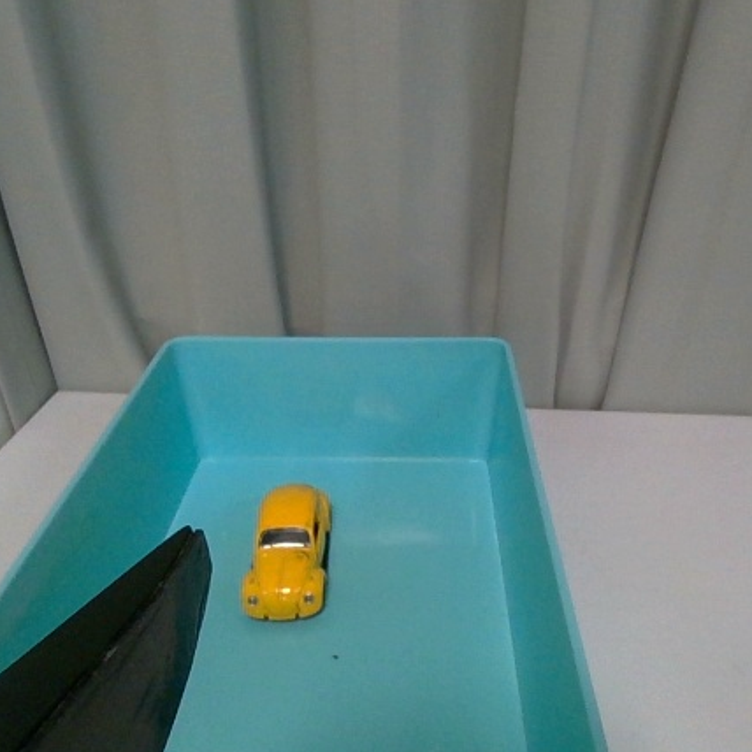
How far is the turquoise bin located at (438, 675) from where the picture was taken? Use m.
It's about 0.37 m away.

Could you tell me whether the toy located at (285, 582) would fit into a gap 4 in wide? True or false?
true

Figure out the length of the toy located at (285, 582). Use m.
It comes to about 0.08 m.

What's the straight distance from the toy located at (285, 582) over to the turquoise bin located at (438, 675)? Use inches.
About 4 in.

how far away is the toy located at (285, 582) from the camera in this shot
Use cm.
Depth: 38 cm.

